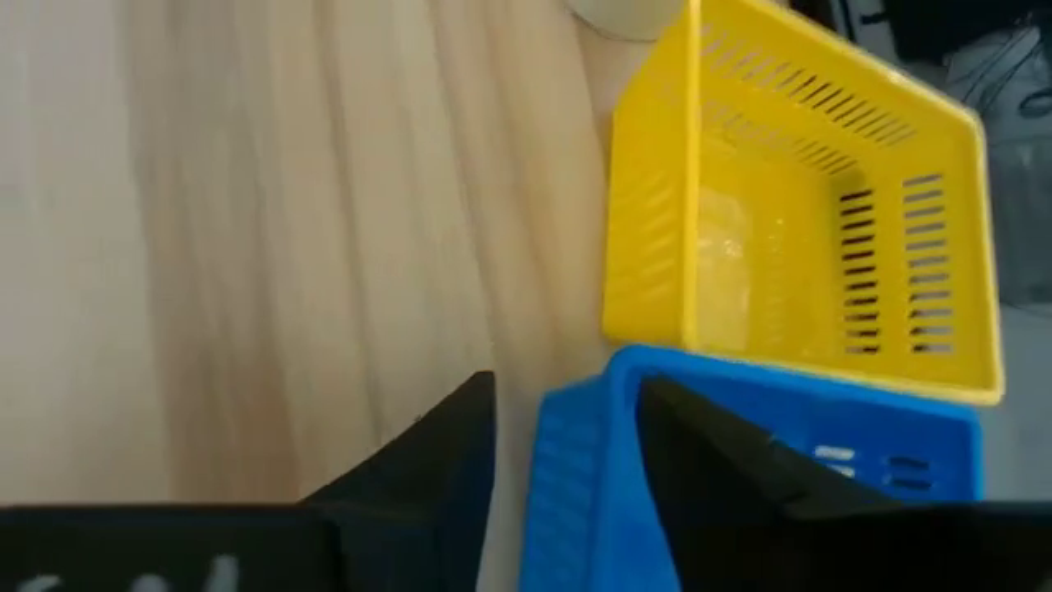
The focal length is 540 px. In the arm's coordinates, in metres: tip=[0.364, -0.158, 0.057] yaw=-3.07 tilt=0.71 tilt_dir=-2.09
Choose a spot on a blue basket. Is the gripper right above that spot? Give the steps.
Blue basket: at (579, 477)
Spot straight below the gripper: (473, 397)
Gap right in the picture ≈ 0.013 m
Gap up in the picture ≈ -0.020 m
Picture right, in the arm's axes = (cos(yaw), sin(yaw)) = (cos(-3.07), sin(-3.07)) = (-0.997, -0.072)
Picture up, in the arm's axes = (-sin(yaw), cos(yaw)) = (0.072, -0.997)
Move = gap right × picture right + gap up × picture up = 0.013 × (-0.997, -0.072) + (-0.020) × (0.072, -0.997) = (-0.014, 0.019) m
New position = tip + move = (0.364, -0.158) + (-0.014, 0.019) = (0.350, -0.139) m
Distance to move = √((-0.014)² + 0.019²) = 0.024 m
Lined up (within 0.02 m)? 0.024 ≥ 0.02, so no
